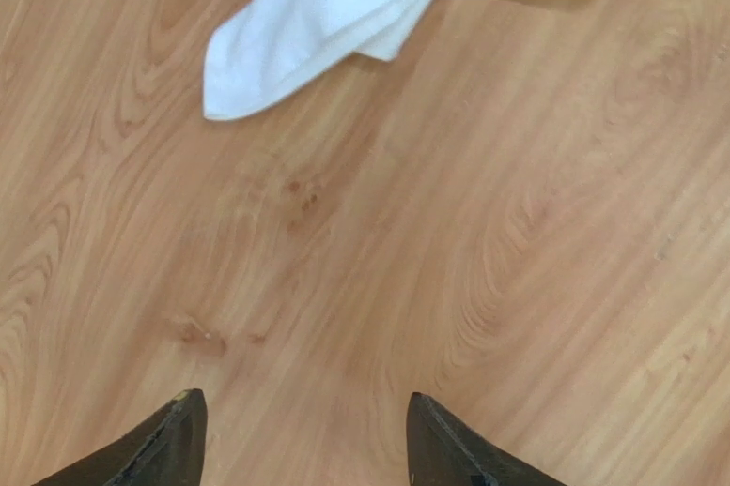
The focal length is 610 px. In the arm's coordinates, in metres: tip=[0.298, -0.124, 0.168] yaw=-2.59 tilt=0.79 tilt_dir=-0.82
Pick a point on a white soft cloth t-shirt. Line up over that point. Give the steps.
White soft cloth t-shirt: pixel (306, 40)
Going straight down, the gripper lands at: (372, 340)
Error right in the picture ≈ -0.027 m
Error up in the picture ≈ 0.133 m
Picture right, in the arm's axes = (cos(yaw), sin(yaw)) = (cos(-2.59), sin(-2.59)) = (-0.852, -0.524)
Picture up, in the arm's axes = (-sin(yaw), cos(yaw)) = (0.524, -0.852)
Move = error right × picture right + error up × picture up = -0.027 × (-0.852, -0.524) + 0.133 × (0.524, -0.852) = (0.093, -0.099) m
Target = tip + move = (0.298, -0.124) + (0.093, -0.099) = (0.391, -0.223) m
Distance to move = √(0.093² + (-0.099)²) = 0.136 m
Already lined up (within 0.02 m)? 0.136 ≥ 0.02, so no
